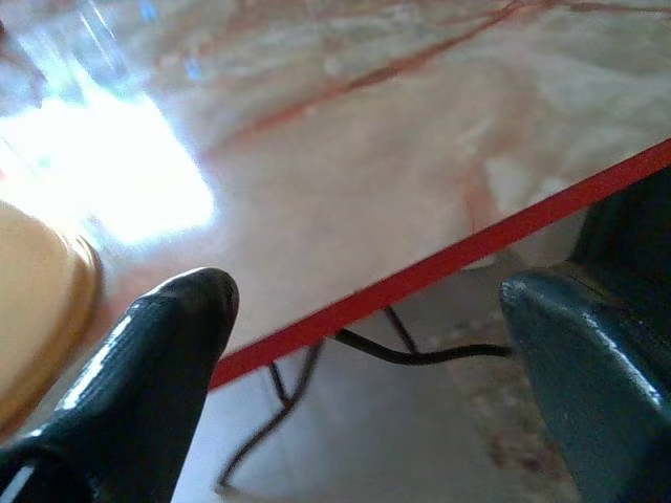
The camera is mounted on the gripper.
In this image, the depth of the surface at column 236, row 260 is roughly 7.0in.
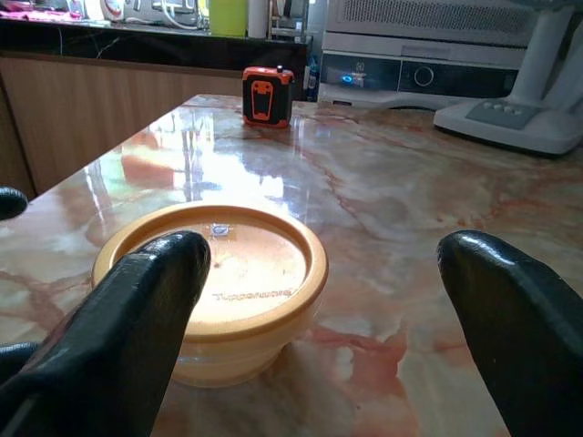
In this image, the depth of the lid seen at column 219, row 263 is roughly 8.3in.
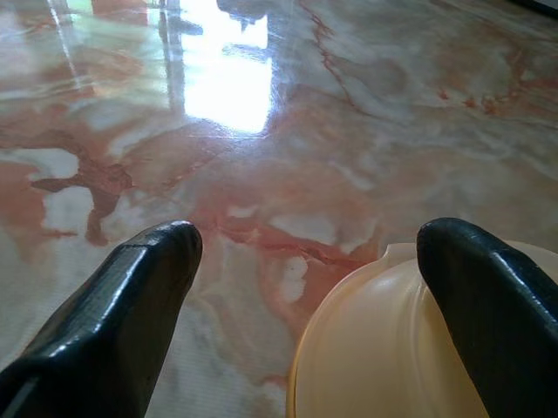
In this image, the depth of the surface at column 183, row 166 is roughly 7.8in.
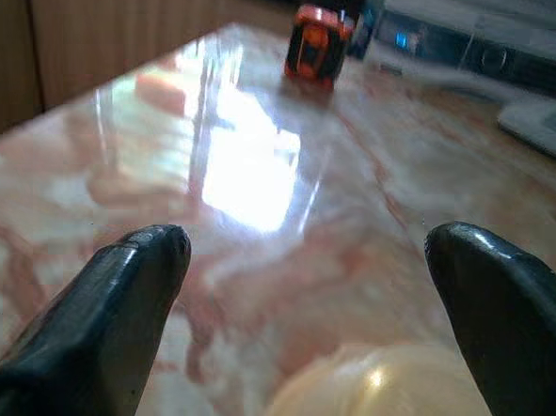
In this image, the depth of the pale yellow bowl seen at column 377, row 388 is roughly 7.8in.
